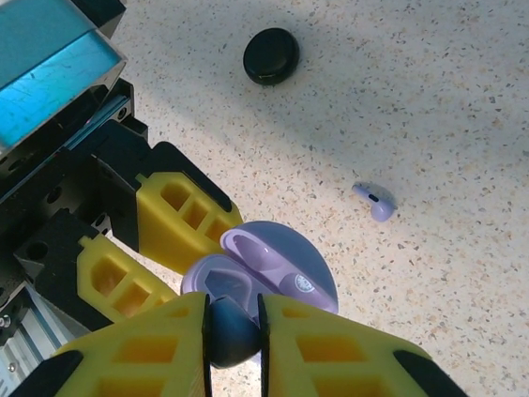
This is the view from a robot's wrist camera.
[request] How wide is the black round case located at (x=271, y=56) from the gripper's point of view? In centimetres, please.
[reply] 4.8 cm
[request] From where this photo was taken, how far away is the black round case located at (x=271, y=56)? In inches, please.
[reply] 12.0 in
